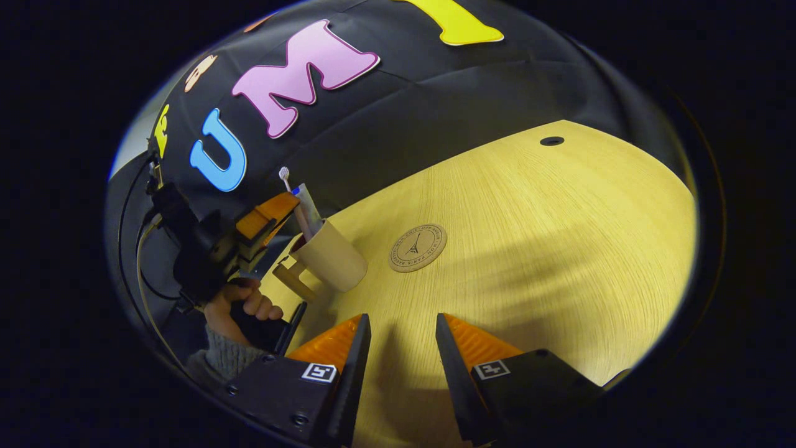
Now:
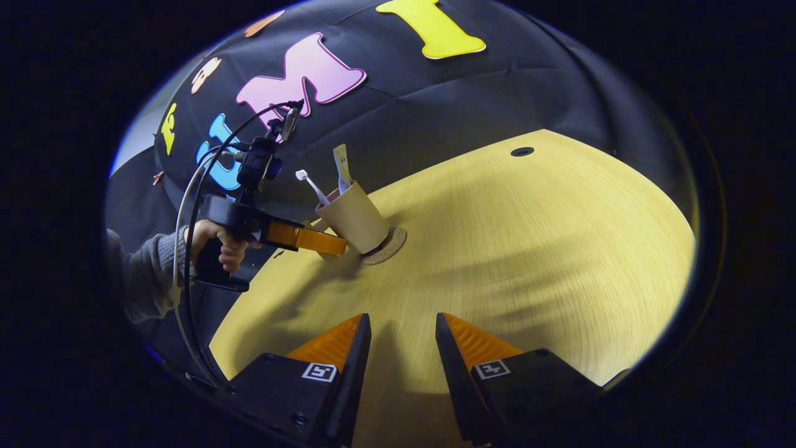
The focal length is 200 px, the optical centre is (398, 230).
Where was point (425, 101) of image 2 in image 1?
[445, 87]
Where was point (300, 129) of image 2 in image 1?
[303, 119]
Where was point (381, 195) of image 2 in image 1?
[400, 188]
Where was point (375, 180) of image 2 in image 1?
[393, 173]
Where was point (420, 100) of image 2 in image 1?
[440, 86]
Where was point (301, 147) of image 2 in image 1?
[306, 139]
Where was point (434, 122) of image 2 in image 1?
[455, 109]
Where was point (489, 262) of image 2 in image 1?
[564, 260]
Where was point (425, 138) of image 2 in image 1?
[446, 126]
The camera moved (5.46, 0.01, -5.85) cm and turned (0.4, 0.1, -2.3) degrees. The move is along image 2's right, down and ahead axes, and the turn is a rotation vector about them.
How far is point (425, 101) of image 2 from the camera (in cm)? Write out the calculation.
In image 1: (445, 87)
Lens distortion: too large to triangulate
Depth by eye ≈ 39.5 cm
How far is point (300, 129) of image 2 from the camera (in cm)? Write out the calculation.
In image 1: (303, 119)
Lens distortion: too large to triangulate
Depth by eye ≈ 45.1 cm
